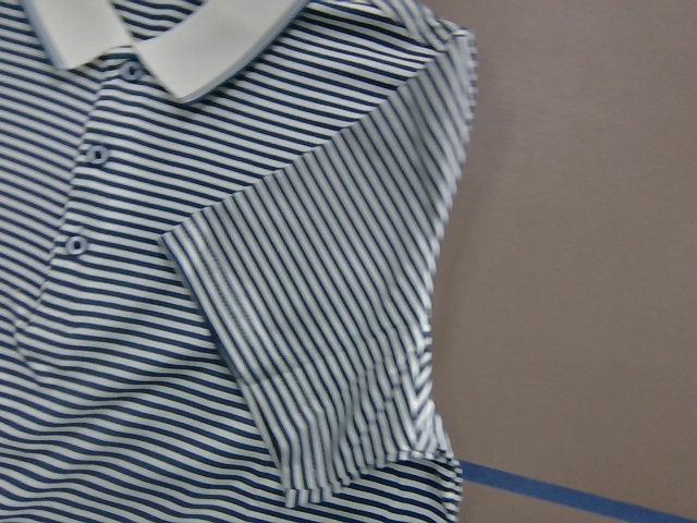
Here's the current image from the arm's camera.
The spot at pixel (248,108) to the spot at pixel (560,406), how far? Give it in cm. Roughly is fine. Return JSON.
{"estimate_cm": 24}
Quick one: depth of the spot at pixel (504,458)? Give it in cm. Roughly is fine. Return JSON.
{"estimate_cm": 27}
For the log: distance between the spot at pixel (504,458) and the spot at pixel (76,290)? Give it in cm. Roughly is fine. Return JSON.
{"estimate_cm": 25}
In this picture, how far from the camera is the spot at pixel (560,406)? Give it in cm. Roughly is fine. Return JSON.
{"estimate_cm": 27}
